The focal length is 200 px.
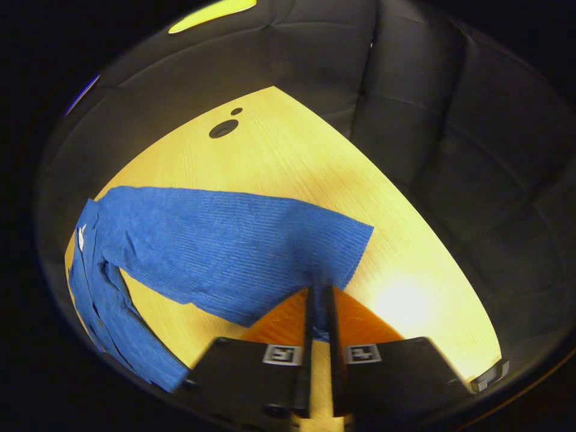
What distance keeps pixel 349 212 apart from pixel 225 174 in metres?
0.157

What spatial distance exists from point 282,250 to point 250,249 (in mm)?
29

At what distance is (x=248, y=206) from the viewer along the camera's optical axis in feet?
0.606

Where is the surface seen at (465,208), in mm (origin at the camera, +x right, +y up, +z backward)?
(489, 29, -362)

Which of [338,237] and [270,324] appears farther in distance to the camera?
[338,237]

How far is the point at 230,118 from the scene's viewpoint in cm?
30.9

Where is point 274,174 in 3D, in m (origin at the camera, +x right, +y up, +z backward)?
(-0.016, 0.052, -0.206)

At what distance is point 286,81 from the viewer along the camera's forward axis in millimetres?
361

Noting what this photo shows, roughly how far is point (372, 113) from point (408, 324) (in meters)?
0.567

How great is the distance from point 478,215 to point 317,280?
52.7cm

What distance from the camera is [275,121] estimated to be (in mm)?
266

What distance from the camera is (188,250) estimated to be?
177mm

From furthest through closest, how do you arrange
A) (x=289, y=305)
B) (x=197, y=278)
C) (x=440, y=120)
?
(x=440, y=120) > (x=197, y=278) > (x=289, y=305)

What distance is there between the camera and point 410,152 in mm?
452

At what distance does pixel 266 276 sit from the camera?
148 millimetres

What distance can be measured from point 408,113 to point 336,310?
53.4 cm

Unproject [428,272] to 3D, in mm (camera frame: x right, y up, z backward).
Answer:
(112, -53, -119)

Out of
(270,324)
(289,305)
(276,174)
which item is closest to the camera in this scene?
(270,324)

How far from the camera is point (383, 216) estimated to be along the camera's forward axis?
152 mm

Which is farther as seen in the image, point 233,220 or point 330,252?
point 233,220

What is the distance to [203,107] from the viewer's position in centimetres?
35.3

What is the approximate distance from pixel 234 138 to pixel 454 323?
36.7 cm

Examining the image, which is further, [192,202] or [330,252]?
[192,202]
